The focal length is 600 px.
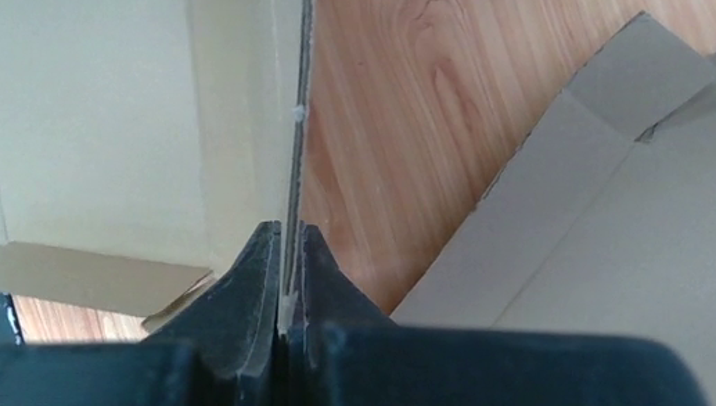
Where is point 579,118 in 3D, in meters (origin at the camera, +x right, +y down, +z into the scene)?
(0.132, -0.052, 0.374)

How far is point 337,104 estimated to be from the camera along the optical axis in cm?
39.8

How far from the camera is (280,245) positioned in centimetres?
12.3

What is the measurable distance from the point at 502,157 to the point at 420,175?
0.052m

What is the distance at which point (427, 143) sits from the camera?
1.290 feet

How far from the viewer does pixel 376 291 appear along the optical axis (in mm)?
405

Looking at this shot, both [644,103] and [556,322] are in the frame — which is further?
[556,322]

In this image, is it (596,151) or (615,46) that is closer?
(615,46)

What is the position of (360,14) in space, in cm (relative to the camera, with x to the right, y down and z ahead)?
(0.1, -12.5, 39.1)

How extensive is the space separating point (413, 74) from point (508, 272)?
0.140 meters

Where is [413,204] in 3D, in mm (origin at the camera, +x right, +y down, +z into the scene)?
(35, 0, 397)

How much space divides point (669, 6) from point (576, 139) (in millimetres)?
95

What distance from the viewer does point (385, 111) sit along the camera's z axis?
1.294 feet

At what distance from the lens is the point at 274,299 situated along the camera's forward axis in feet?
0.311

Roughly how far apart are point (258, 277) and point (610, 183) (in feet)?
1.069

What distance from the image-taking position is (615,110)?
36.9 cm

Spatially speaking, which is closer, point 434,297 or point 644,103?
point 644,103

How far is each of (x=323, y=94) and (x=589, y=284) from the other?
0.205 metres

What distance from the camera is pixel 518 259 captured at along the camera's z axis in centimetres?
39.2

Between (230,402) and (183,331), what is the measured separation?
0.118 ft

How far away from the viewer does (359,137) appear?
398mm
